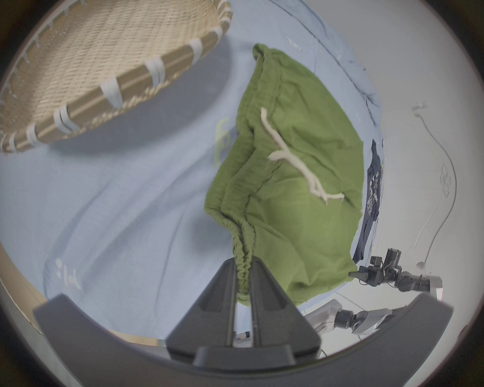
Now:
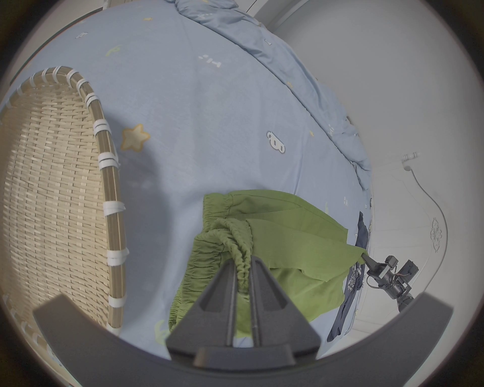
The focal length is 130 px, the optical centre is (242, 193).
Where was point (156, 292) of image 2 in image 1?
[217, 95]
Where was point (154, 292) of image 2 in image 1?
[215, 94]
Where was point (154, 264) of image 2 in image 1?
[218, 73]
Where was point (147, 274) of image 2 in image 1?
[211, 79]
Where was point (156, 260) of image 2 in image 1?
[220, 71]
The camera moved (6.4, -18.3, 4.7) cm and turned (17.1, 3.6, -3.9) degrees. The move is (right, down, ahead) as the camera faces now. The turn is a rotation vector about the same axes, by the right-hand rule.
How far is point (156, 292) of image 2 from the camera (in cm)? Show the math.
In image 1: (217, 95)
Lens distortion: too large to triangulate
Depth ~ 10.5 cm
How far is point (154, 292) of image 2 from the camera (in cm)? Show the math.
In image 1: (215, 94)
Lens distortion: too large to triangulate
Depth ~ 10.4 cm
